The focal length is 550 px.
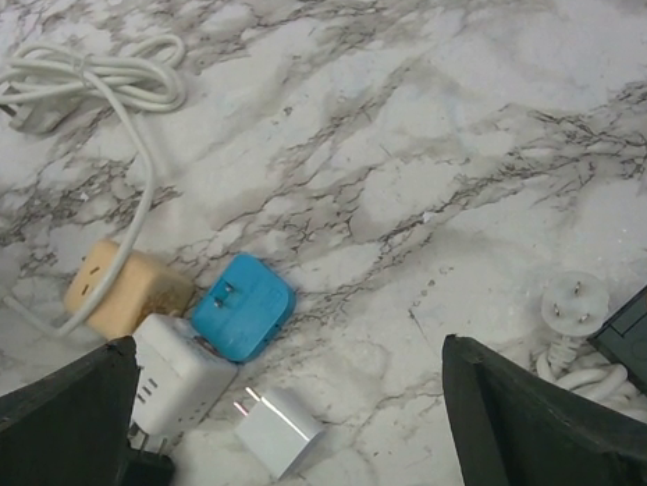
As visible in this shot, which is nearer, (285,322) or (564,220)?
(564,220)

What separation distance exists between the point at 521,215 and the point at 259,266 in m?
0.173

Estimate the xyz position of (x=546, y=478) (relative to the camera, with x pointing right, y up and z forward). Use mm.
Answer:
(38, -40, 90)

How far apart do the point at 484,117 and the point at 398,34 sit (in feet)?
0.301

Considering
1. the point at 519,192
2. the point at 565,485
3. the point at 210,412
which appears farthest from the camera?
the point at 210,412

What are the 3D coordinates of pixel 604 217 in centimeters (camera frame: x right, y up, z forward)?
(17.1, 1.5, 33.4)

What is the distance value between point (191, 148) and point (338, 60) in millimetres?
131

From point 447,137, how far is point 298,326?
0.163m

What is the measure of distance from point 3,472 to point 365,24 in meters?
0.394

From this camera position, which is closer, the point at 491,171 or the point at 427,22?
the point at 491,171

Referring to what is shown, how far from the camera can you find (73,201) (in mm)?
453

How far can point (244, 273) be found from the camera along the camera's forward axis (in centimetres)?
37.4

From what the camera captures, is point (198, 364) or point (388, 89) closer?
point (198, 364)

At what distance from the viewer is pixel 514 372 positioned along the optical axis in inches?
4.56

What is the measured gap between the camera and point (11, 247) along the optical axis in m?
0.462

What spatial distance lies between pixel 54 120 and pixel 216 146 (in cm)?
15.6

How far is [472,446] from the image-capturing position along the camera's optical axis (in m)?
0.124

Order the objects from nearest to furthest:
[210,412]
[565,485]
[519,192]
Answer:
[565,485]
[519,192]
[210,412]

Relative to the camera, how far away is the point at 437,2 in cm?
40.0

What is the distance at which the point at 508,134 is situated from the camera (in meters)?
0.363

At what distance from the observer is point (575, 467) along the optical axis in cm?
8.0

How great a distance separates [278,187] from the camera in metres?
0.401

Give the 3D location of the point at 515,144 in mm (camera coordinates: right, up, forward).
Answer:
(124, 64, 360)
